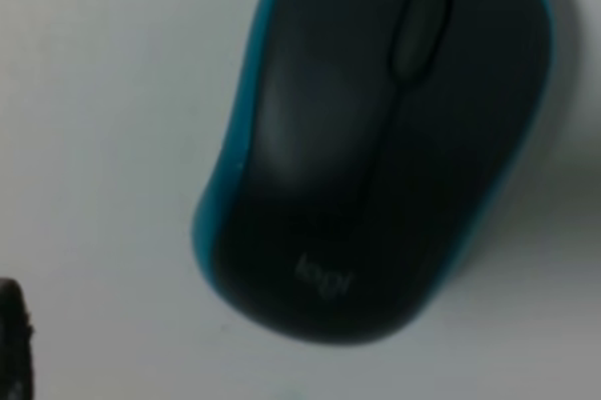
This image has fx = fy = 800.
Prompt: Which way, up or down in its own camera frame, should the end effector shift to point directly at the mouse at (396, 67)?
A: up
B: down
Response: A: up

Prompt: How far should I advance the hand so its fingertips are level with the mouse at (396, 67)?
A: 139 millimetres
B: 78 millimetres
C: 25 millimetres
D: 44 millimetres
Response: D: 44 millimetres

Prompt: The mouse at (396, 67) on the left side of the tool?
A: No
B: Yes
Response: A: No

